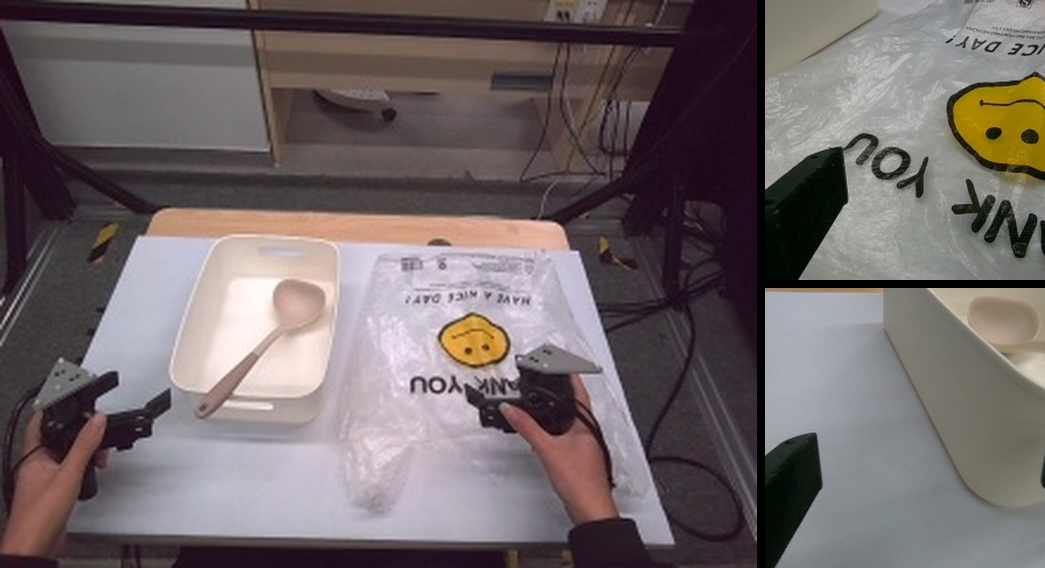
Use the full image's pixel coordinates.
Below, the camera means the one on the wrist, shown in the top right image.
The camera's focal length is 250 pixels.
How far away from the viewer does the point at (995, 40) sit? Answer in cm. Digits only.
24.4
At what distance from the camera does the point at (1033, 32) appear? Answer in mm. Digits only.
228
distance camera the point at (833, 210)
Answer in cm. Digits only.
8.6
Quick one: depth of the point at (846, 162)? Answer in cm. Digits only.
18.7
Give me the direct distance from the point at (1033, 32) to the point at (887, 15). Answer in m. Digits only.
0.187
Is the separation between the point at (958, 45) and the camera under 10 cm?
nope
